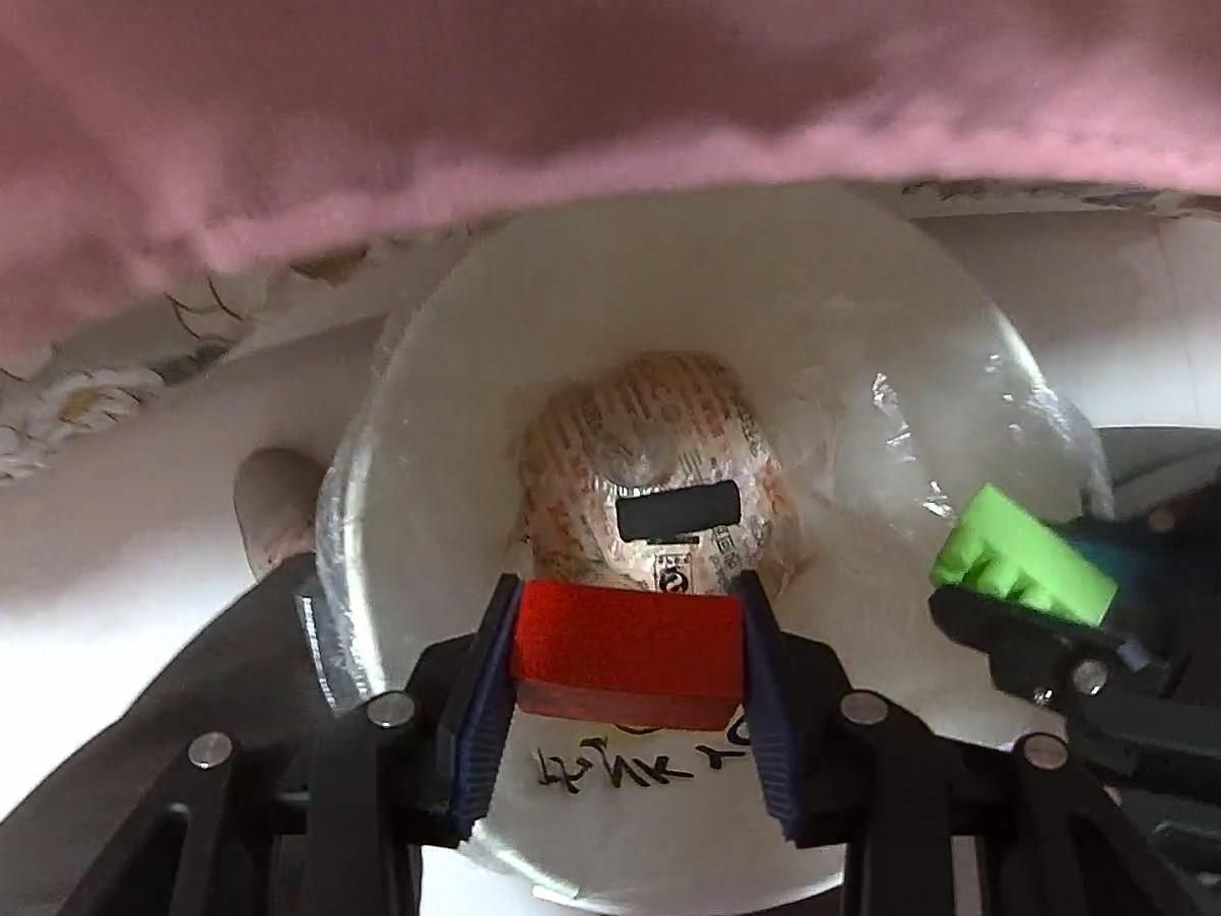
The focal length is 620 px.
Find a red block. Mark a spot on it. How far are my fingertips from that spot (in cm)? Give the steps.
Where the fingertips would meet: at (632, 601), depth ~ 13.1 cm
Red block: at (595, 655), depth ~ 9.8 cm
Ahead = object depth - fingertip depth = 9.8 - 13.1 = -3.3 cm
Right of the fingertips ~ -0.6 cm
Down from the fingertips ~ 0.1 cm
Total distance = sqrt(ahead**2 + right**2 + down**2) = sqrt((-3.3)**2 + (-0.6)**2 + 0.1**2) = 3.4 cm
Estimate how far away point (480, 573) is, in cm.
27.0
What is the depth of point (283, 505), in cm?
38.4
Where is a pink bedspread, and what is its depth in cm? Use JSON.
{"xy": [1030, 0], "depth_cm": 4.2}
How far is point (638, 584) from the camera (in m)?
0.43
